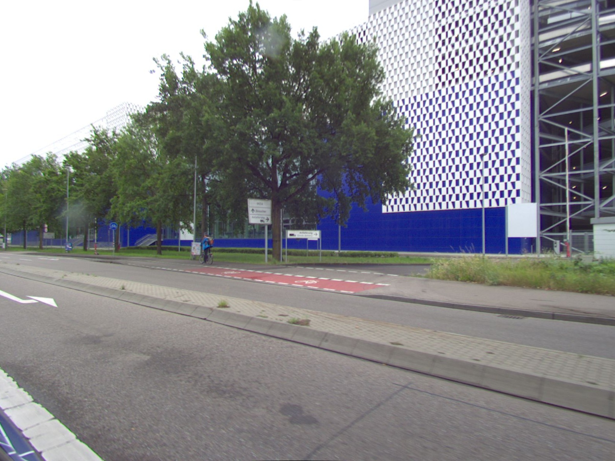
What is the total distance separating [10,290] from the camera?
11467 mm

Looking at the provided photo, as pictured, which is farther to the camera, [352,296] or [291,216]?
[291,216]

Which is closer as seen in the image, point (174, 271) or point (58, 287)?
point (58, 287)

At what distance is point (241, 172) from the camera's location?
2298cm

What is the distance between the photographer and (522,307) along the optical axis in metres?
8.87

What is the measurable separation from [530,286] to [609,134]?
38.1 metres

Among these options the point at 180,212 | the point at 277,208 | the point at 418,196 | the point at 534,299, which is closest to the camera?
the point at 534,299

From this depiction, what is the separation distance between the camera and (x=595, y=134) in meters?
37.6

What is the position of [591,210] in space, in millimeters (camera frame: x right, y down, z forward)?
(30530, -2073, 41885)

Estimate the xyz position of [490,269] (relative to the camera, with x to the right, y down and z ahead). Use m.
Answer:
(6.16, 1.28, 13.04)

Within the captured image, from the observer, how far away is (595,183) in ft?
144

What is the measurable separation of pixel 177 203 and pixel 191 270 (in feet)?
46.2

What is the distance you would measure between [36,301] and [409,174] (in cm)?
1924

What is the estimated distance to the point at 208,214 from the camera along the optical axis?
124 ft

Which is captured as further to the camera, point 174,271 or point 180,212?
point 180,212

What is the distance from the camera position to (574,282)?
10.9 m

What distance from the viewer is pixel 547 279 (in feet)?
38.0

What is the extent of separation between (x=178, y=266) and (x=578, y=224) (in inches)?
1900

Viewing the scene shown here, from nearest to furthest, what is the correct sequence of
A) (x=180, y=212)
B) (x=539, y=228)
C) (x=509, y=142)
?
(x=539, y=228) < (x=180, y=212) < (x=509, y=142)

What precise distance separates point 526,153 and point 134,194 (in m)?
39.2

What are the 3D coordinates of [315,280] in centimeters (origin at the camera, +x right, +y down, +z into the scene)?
(34, 197, 1558)

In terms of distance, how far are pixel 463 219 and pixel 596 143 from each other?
45.5 ft

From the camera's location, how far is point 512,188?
37.6 meters
